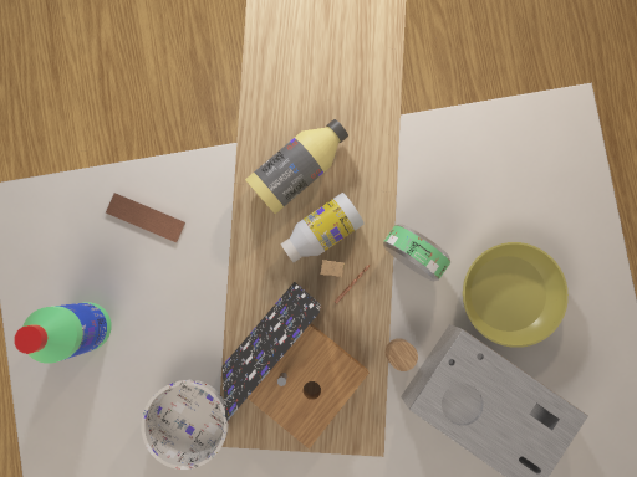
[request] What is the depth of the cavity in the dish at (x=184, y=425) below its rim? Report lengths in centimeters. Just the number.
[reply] 3.5
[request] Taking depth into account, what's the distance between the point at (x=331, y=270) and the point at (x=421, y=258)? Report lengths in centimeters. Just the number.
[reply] 10.9
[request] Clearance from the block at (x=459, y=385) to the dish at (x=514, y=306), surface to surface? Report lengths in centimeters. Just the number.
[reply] 1.1
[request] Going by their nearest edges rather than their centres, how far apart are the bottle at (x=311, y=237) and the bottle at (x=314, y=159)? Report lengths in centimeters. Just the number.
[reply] 2.8
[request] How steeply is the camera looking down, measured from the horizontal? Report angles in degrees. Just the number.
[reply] 86
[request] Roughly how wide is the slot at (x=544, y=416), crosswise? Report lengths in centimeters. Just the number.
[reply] 1.6
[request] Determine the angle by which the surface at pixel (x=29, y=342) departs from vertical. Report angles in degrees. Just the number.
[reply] 90
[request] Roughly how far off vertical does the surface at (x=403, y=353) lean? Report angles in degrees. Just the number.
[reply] 90
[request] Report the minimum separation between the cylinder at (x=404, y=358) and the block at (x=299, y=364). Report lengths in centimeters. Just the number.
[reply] 2.9
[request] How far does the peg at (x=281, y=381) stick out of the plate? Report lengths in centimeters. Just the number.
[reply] 3.3
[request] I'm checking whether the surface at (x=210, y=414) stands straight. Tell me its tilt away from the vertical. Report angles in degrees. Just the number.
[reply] 90
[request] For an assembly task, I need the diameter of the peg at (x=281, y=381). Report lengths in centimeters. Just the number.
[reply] 1.1
